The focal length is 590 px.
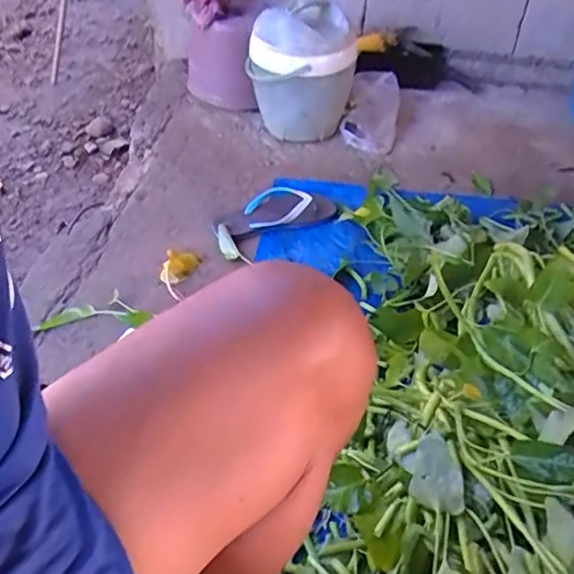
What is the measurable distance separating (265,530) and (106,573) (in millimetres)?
111

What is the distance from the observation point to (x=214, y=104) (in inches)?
56.62

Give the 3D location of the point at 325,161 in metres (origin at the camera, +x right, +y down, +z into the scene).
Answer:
(0.085, -0.279, 1.309)

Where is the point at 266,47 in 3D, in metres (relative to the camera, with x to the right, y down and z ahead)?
(-0.042, -0.487, 1.197)

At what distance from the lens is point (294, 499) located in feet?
1.254

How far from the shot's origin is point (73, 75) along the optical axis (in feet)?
7.010

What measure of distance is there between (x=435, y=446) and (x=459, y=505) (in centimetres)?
6.4

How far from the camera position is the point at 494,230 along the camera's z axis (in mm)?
1153

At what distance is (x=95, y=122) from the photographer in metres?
1.860

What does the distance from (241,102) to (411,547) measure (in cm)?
104.8

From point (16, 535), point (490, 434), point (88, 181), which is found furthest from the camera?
point (88, 181)

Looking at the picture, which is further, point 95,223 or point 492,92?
point 492,92

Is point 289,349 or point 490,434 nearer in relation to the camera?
point 289,349

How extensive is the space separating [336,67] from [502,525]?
899 millimetres

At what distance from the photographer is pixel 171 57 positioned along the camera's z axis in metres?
1.512

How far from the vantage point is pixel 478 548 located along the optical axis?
0.586m

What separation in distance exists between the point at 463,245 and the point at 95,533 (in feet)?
2.853

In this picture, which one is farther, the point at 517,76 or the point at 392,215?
the point at 517,76

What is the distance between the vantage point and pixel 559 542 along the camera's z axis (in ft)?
1.795

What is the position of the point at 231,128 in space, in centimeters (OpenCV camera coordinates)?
(-12.8, -37.0, 137.2)

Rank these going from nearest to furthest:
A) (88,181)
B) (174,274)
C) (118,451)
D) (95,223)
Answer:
(118,451)
(174,274)
(95,223)
(88,181)

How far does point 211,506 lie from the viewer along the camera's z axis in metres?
0.341

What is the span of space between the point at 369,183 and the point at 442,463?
0.718 meters
